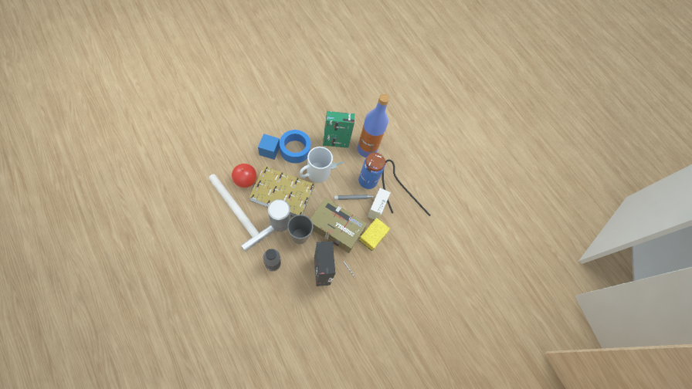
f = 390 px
Looking from the camera, how much further away is the surface at <424, 41> than the cup at <300, 228>? [m] approx. 0.40 m
Looking at this photo, what's the depth of the book at <282, 189>? [m] approx. 1.30 m
Distance of the hammer at <242, 216> from the lens? [m] approx. 1.25 m
Depth to the surface at <24, 370>, please. [m] approx. 1.04 m
Where along the depth axis is the marker at <351, 197>, counting from the camera? [m] approx. 1.33 m
How far away does the surface at <344, 197> sit from the point where this was shot? [m] approx. 1.33 m
What is the direct line distance between the marker at <351, 197> and the hammer at <242, 216>? [m] approx. 0.37 m
In this picture, how far from the camera is the surface at <460, 291>? [m] approx. 1.27 m
